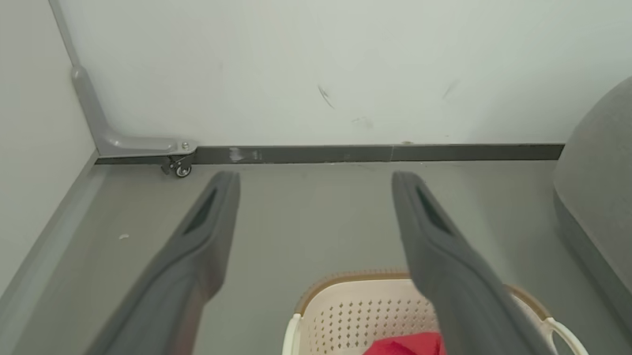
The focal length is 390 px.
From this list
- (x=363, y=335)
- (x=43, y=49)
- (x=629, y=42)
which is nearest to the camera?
(x=363, y=335)

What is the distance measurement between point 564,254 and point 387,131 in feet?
1.364

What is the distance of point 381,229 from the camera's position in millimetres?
773

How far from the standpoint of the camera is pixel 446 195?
844 millimetres

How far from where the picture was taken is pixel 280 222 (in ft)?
2.595

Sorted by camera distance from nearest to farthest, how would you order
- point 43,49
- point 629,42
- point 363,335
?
point 363,335 < point 43,49 < point 629,42

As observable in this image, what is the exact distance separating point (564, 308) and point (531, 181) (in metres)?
0.318

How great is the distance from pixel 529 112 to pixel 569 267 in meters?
0.350

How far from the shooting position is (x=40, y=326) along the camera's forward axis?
627 millimetres

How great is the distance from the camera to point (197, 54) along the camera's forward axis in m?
0.758

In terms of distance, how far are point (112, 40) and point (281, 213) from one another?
1.560 feet

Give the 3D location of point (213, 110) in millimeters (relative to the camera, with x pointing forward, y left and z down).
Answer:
(843, 224, -147)

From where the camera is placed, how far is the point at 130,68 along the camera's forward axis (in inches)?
30.40

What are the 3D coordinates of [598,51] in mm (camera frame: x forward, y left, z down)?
(765, -586, -259)

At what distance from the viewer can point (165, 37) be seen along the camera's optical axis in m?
0.734

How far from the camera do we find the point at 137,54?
754 mm

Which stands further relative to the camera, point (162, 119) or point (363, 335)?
point (162, 119)

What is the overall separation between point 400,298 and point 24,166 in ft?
1.994

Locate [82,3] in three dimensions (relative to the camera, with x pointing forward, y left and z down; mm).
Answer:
(687, 433, -321)

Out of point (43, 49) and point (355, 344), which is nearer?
point (355, 344)

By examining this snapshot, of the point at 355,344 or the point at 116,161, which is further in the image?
the point at 116,161

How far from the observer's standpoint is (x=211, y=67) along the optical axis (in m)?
0.777

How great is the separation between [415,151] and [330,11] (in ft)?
1.283
